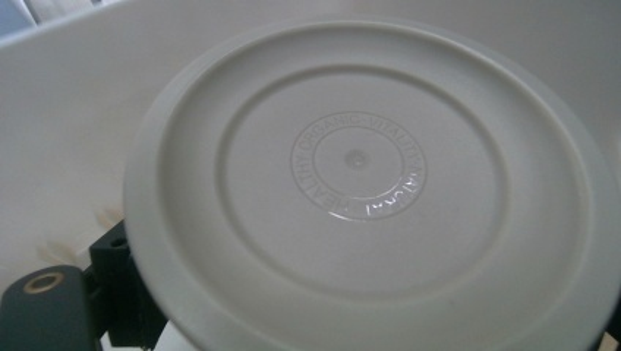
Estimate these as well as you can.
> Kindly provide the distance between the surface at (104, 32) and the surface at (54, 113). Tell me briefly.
That's roughly 3.3 centimeters.
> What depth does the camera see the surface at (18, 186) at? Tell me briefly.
That's 11.5 centimeters.
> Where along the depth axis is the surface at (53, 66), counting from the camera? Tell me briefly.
Close to 10.1 centimeters.
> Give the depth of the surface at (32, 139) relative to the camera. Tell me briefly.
Its depth is about 10.9 centimeters.
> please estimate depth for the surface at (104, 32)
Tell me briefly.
Somewhere near 10.4 centimeters.
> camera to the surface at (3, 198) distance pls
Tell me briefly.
It's roughly 11.4 centimeters from the lens.
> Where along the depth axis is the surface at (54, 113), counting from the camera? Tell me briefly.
10.9 centimeters from the camera.
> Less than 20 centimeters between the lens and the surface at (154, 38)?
Yes
